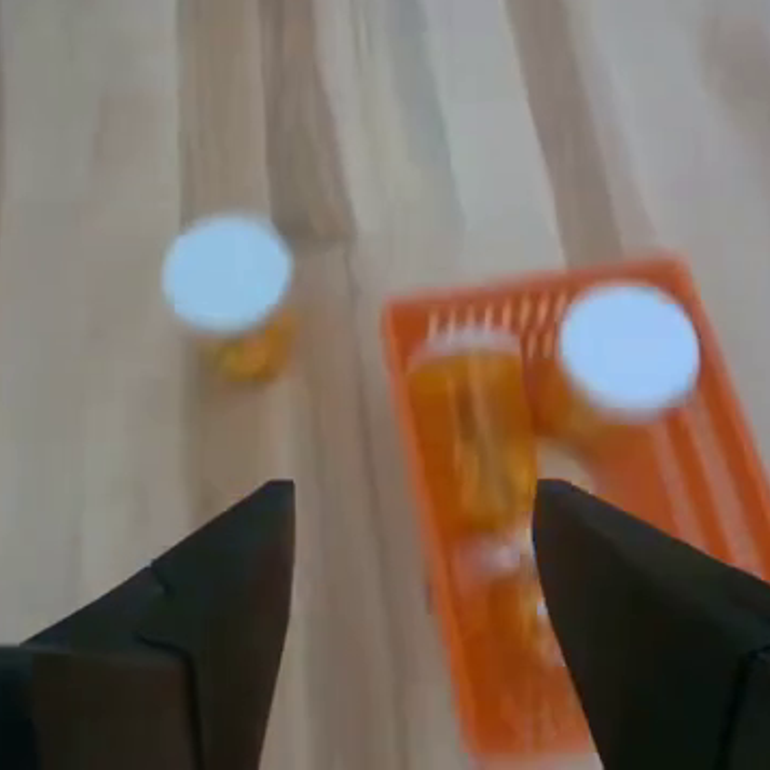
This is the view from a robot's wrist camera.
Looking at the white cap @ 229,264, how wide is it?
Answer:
4.5 centimeters
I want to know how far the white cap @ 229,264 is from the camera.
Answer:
24.6 centimeters
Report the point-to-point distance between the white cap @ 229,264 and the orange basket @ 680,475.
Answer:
18.2 centimeters
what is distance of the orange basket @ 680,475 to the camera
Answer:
25.8 centimeters
